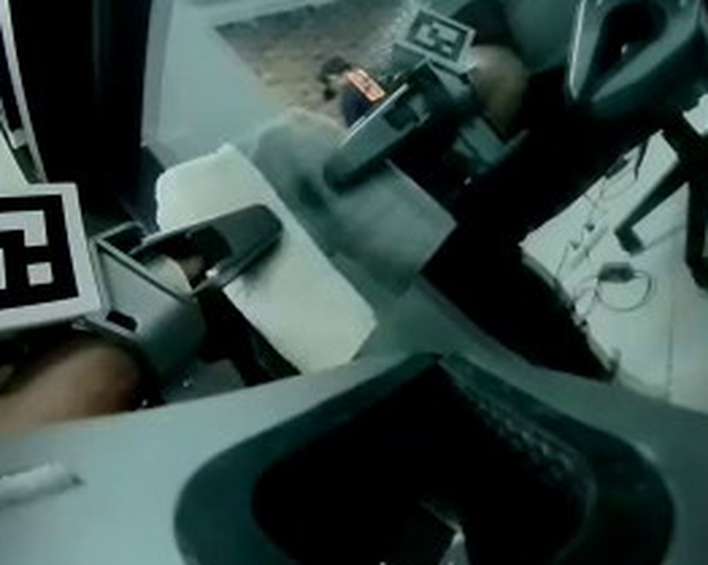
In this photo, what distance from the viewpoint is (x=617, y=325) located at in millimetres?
854

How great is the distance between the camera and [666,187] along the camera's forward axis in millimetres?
809

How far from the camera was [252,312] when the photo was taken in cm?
24.0

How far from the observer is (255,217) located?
24.3 cm

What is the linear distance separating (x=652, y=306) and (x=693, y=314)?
0.12m

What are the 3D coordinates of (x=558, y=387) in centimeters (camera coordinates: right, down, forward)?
(4.4, 2.6, 8.7)

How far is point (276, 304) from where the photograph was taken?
0.24 meters

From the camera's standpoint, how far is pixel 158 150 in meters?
0.63

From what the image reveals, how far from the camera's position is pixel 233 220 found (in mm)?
230

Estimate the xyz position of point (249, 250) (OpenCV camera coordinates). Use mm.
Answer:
(-58, -16, 232)

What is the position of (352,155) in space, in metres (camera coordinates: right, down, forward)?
(-0.003, -0.090, 0.288)

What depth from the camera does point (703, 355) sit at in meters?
0.59

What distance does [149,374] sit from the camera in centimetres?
15.0

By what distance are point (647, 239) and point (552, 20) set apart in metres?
0.74
